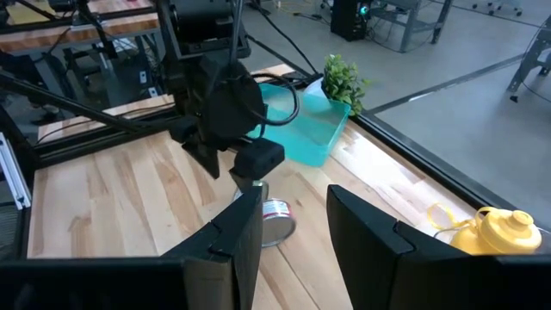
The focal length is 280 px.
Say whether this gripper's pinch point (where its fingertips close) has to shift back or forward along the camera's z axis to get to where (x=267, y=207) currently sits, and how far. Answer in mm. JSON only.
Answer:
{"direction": "forward", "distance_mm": 317}

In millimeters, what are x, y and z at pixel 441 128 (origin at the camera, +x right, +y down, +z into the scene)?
(1301, -187, 2155)

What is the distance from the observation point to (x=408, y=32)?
10.324ft

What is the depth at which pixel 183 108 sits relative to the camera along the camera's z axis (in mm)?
723

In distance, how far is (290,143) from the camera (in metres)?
0.611

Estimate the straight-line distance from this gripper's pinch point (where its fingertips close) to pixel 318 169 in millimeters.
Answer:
507

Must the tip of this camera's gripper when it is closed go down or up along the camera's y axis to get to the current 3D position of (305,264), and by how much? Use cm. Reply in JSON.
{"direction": "down", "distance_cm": 15.9}

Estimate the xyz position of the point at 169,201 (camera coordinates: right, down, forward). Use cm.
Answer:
(-20.2, 9.3, 54.3)

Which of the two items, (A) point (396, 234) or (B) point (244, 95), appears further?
(B) point (244, 95)

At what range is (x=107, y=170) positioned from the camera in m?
0.609

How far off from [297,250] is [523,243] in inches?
11.40

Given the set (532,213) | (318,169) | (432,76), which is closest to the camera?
(318,169)

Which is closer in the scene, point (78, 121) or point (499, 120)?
point (78, 121)

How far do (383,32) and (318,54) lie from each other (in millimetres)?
977

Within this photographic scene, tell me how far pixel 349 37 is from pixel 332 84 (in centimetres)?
321.4

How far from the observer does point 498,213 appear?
0.942 ft

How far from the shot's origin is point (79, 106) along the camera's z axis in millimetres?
589

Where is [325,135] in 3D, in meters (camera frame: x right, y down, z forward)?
(0.130, -0.043, 0.693)

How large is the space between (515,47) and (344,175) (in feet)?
13.633

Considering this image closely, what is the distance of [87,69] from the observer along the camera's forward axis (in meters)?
2.573

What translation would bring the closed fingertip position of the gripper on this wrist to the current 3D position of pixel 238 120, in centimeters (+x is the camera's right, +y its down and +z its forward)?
(-4.5, -5.1, 17.1)

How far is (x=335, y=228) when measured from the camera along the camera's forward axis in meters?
0.094

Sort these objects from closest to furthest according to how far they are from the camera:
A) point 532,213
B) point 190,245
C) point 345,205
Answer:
point 190,245
point 345,205
point 532,213

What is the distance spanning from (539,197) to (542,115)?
1.067 meters

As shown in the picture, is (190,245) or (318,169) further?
(318,169)

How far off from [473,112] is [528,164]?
63.7cm

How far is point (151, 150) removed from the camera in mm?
658
